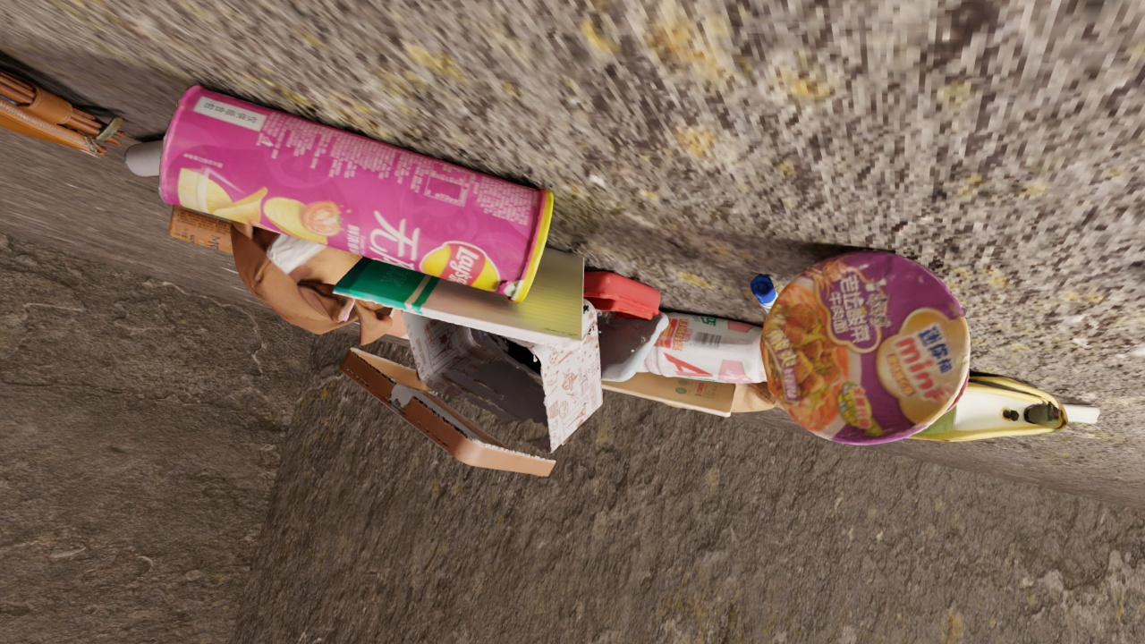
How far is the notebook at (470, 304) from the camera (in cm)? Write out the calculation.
Edge pixels: (336, 284), (586, 301)
True span parallel to the image plane ≈ 17.5 cm
Span in pixels = √((586 − 336)² + (301 − 284)²) = 251 px
Focal length ≈ 820 px
Distance = focal length × true span ÷ span in pixels = 820 × 17.5 ÷ 251 = 57.2 cm
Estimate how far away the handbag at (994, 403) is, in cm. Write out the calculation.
Edge pixels: (911, 436), (1097, 419)
True span parallel to the image plane ≈ 18.7 cm
Span in pixels = √((1097 − 911)² + (436 − 419)²) = 187 px
Distance = focal length × true span ÷ span in pixels = 820 × 18.7 ÷ 187 = 82.0 cm
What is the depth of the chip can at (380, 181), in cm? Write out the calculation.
Edge pixels: (163, 138), (542, 253)
True span parallel to the image plane ≈ 23.2 cm
Span in pixels = √((542 − 163)² + (253 − 138)²) = 396 px
Distance = focal length × true span ÷ span in pixels = 820 × 23.2 ÷ 396 = 48.0 cm
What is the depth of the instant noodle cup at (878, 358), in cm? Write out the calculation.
Edge pixels: (760, 347), (970, 347)
True span parallel to the image plane ≈ 12.9 cm
Span in pixels = 970 − 760 = 210 px
Distance = focal length × true span ÷ span in pixels = 820 × 12.9 ÷ 210 = 50.4 cm
